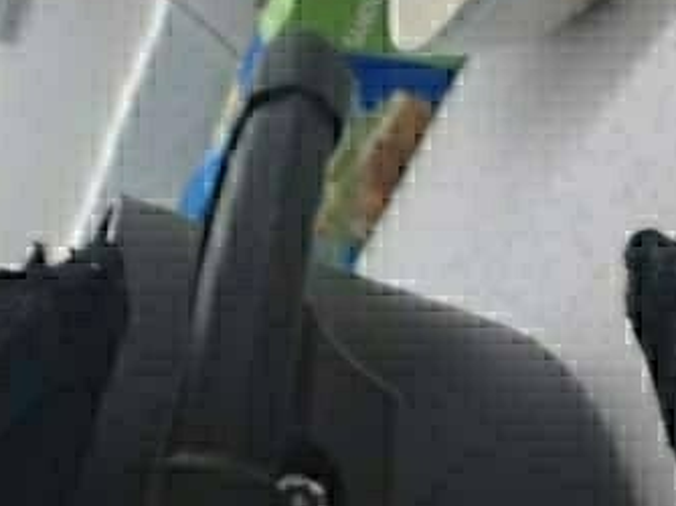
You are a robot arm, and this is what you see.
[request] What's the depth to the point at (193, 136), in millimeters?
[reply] About 536 mm
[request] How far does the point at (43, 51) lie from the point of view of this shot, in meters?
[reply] About 0.526 m
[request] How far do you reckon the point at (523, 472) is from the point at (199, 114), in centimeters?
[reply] About 34.8 cm
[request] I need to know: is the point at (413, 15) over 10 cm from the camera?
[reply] Yep
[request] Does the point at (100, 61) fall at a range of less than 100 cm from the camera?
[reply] Yep
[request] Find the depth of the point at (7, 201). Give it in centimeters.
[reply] About 59.6 cm
